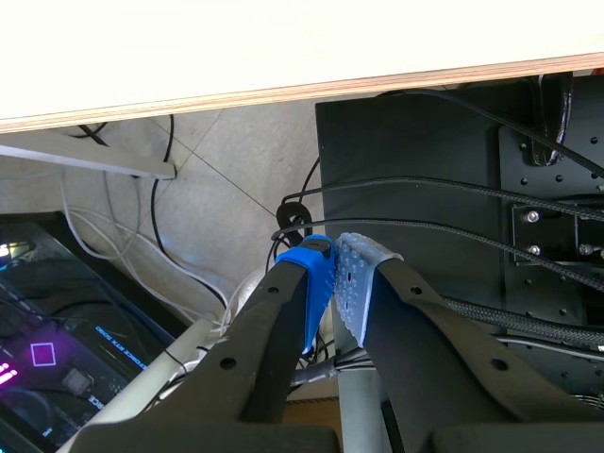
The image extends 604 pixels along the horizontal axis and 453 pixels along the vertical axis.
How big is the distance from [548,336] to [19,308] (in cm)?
78.9

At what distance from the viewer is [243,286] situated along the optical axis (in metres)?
0.86

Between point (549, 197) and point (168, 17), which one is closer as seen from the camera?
point (168, 17)

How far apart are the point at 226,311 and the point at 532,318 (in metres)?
0.68

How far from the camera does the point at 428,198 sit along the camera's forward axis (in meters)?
0.34

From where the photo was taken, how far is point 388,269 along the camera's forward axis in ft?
0.32

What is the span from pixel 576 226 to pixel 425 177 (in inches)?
5.30

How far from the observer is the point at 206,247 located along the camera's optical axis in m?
0.86

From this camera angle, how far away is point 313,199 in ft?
2.63

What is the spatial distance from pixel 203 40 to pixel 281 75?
0.087ft

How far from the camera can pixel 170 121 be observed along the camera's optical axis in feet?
2.73

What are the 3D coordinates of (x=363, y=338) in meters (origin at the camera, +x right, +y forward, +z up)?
(0.018, 0.112, -0.031)

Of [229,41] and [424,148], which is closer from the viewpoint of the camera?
[229,41]

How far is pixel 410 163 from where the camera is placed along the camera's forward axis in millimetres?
342

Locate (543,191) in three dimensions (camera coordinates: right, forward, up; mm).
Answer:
(212, 327, 39)

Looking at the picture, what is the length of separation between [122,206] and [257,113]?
380 millimetres

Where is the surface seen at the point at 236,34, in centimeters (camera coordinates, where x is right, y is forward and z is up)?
(-2.1, 11.2, 6.1)

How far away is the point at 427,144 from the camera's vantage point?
33.9 cm

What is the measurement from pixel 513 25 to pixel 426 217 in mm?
247

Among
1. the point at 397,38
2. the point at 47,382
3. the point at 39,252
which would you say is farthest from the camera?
the point at 39,252

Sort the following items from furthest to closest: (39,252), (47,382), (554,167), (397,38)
1. (39,252)
2. (47,382)
3. (554,167)
4. (397,38)

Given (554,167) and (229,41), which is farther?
(554,167)

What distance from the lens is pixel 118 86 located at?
11.5 centimetres
